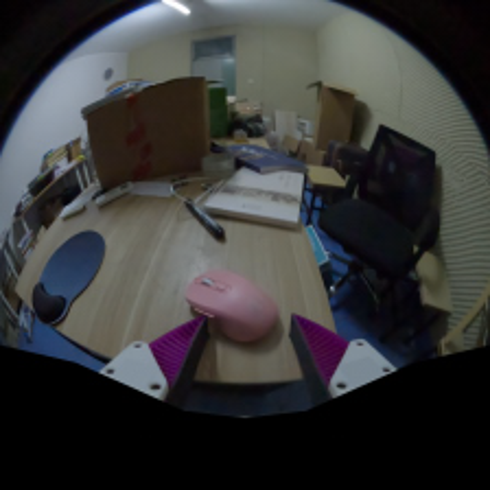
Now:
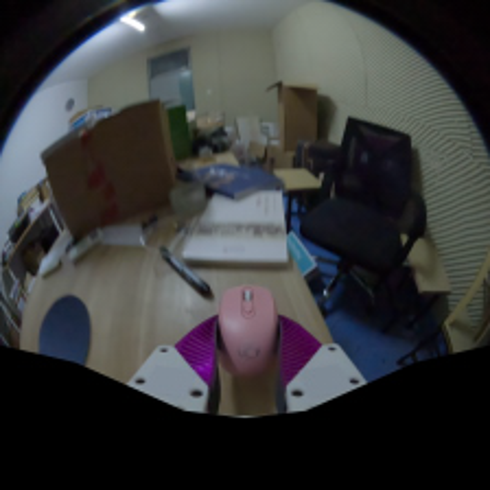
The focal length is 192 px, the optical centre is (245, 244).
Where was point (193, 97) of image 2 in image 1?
[234, 83]
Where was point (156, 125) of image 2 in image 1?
[199, 98]
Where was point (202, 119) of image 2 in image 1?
[241, 104]
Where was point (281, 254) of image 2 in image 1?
[292, 217]
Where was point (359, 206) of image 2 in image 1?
[379, 211]
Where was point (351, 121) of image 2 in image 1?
[382, 129]
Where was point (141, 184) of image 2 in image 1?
[176, 148]
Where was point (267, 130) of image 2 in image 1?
[304, 127]
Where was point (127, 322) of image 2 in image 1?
[141, 252]
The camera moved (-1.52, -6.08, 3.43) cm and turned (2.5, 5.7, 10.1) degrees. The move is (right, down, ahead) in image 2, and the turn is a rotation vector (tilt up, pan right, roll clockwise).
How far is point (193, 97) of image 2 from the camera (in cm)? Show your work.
Match in image 1: (234, 83)
Lens distortion: too large to triangulate
Depth by eye ≈ 262.9 cm
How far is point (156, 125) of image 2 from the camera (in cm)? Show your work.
Match in image 1: (199, 98)
Lens distortion: too large to triangulate
Depth by eye ≈ 37.0 cm
